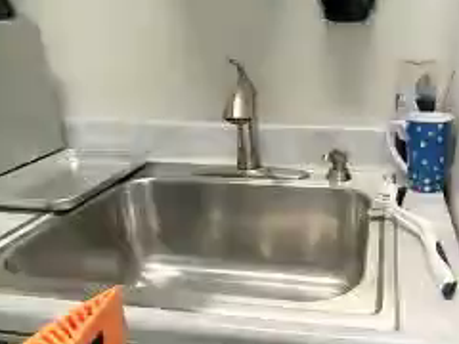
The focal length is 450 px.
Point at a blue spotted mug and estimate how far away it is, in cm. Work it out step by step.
Location: (425, 130)
Edges: (415, 189), (421, 111)
Size in the image = sqrt((421 - 415)^2 + (189 - 111)^2) = 78 px
True size ≈ 14.6 cm
Depth = focal length * true size / size in the image = 450 * 14.6 / 78 = 84.2 cm
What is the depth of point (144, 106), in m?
1.074
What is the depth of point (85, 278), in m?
0.831
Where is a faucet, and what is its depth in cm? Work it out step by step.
Location: (241, 102)
Edges: (236, 59), (245, 170)
Size in the image = sqrt((245 - 236)^2 + (170 - 59)^2) = 111 px
True size ≈ 23.8 cm
Depth = focal length * true size / size in the image = 450 * 23.8 / 111 = 96.5 cm
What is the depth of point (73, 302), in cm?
55.3
